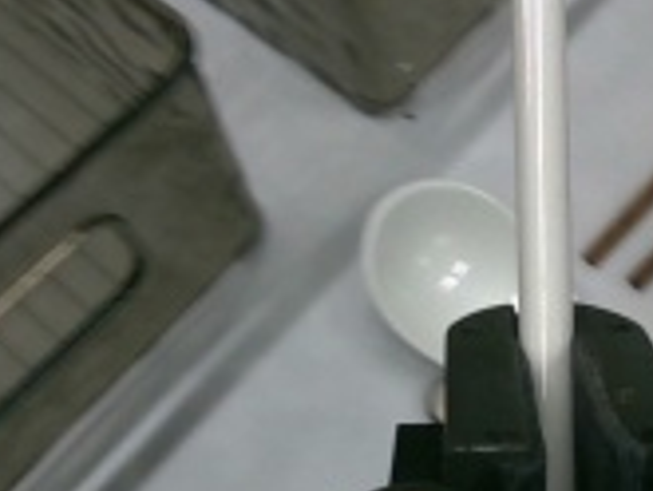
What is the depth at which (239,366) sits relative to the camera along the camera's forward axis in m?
0.225

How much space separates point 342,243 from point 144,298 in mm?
55

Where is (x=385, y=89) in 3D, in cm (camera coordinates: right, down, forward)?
(1.7, -4.2, 23.8)

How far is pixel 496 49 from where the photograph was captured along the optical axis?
0.253 meters

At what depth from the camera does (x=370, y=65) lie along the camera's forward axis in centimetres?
22.7

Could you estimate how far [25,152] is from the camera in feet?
0.851

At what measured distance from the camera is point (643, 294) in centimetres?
21.5

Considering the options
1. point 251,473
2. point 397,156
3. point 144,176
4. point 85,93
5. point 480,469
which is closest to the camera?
point 480,469

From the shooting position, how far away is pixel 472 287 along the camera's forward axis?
0.211 meters

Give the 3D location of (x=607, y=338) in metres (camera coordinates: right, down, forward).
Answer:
(0.032, 0.010, 0.093)

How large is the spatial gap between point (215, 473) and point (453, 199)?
8.9cm

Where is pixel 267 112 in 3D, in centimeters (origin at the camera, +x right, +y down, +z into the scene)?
(-1.6, -3.7, 25.5)

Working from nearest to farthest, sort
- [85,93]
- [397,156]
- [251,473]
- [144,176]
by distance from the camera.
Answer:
[144,176]
[251,473]
[397,156]
[85,93]

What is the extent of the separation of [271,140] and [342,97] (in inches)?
0.94

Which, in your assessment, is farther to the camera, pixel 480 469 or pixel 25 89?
pixel 25 89

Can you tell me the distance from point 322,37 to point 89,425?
11.5 cm

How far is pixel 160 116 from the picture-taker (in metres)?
0.173

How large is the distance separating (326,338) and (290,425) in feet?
0.079

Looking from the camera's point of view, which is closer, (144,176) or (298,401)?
(144,176)

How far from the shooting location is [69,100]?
0.869 feet

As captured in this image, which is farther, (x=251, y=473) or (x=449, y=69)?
(x=449, y=69)

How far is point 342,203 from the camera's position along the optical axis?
239 millimetres

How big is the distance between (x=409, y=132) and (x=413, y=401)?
0.078 m
